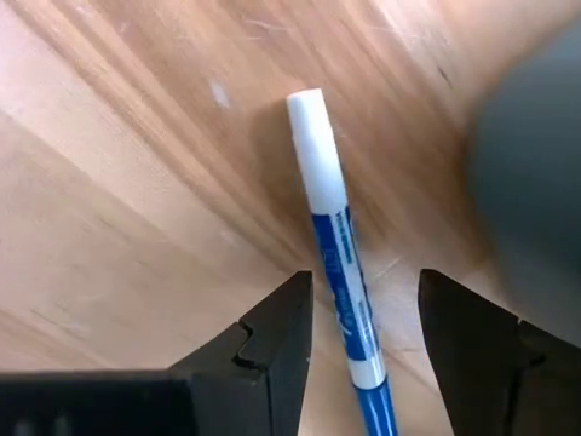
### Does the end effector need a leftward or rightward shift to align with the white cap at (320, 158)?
left

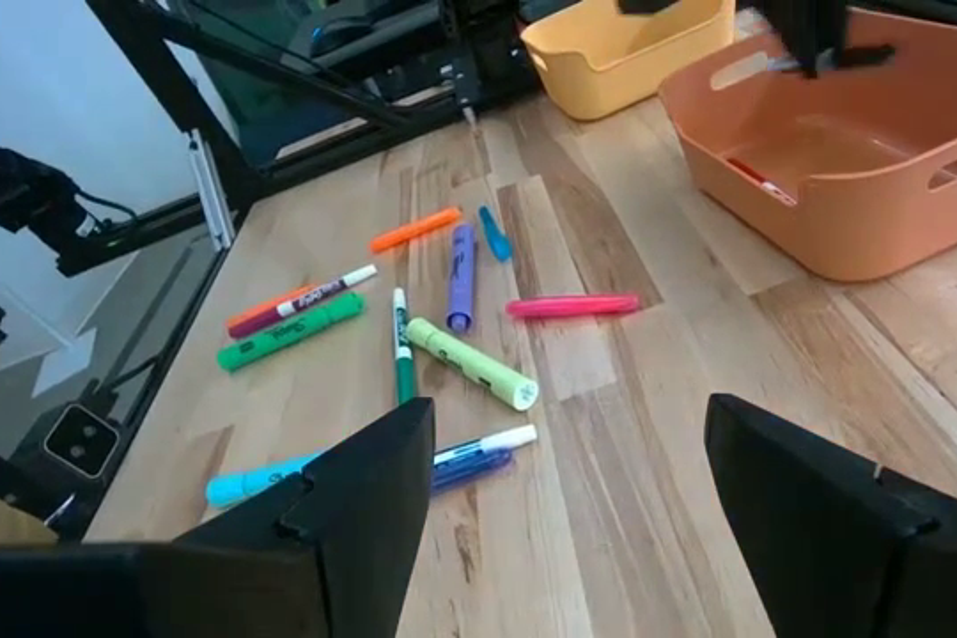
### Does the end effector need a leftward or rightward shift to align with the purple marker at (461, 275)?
left

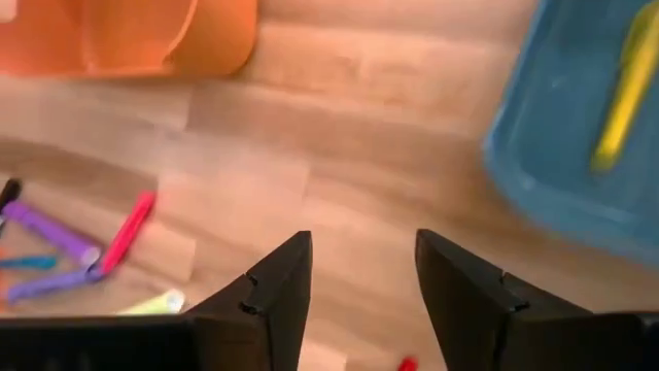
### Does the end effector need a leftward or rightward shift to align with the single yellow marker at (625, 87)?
right

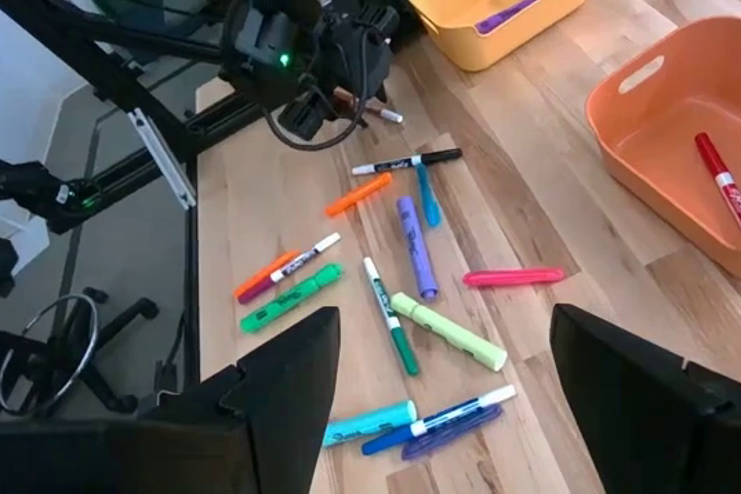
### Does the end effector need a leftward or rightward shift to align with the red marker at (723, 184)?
right

